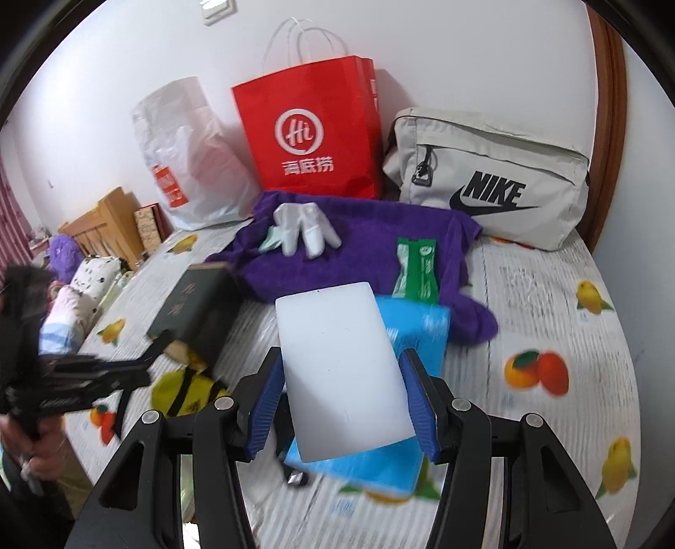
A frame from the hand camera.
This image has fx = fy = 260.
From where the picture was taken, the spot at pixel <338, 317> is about 12 centimetres away.
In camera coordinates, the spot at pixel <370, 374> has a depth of 11 centimetres.
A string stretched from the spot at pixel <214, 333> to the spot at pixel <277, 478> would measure 17 centimetres.
